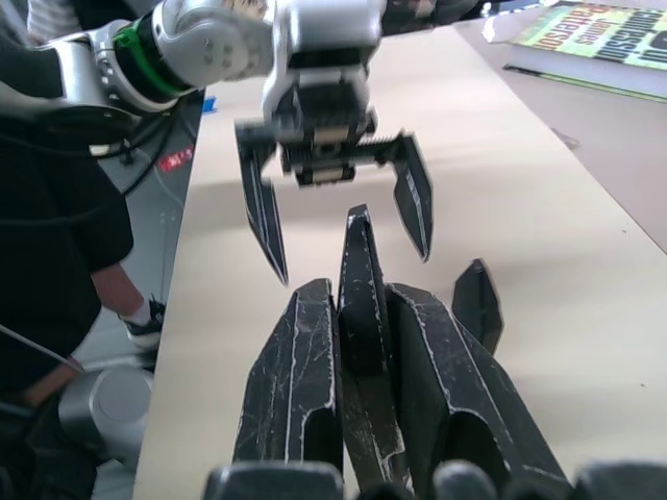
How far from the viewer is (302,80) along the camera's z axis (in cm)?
20.6

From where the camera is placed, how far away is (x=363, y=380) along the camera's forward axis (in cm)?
7.7

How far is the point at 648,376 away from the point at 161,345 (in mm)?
319

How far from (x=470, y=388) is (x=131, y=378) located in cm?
43.7

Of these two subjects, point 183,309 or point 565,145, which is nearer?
point 183,309

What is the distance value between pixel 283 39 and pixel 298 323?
0.507 ft

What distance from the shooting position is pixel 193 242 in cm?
36.5

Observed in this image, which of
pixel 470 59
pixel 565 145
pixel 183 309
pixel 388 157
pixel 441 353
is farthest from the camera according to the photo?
pixel 470 59

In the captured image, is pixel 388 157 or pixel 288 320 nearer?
pixel 288 320

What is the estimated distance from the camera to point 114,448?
389 millimetres

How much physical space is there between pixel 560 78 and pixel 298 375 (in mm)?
560

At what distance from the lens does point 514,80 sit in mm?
507

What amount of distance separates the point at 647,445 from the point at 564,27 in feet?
1.64

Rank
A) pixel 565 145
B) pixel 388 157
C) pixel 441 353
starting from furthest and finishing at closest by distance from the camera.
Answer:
1. pixel 565 145
2. pixel 388 157
3. pixel 441 353

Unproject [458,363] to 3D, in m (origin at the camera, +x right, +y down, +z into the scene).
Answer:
(0.019, 0.018, 0.064)

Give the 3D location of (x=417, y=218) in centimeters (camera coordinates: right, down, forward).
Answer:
(4.2, -1.7, 21.9)

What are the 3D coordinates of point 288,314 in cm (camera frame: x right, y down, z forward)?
(-0.9, 1.2, 7.4)

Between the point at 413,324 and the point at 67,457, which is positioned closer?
the point at 413,324

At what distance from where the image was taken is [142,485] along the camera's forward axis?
0.23 meters

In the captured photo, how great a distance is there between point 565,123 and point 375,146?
11.73 inches

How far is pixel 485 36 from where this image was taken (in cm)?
60.9

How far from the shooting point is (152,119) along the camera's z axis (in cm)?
33.3

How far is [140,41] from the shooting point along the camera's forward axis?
27.7cm
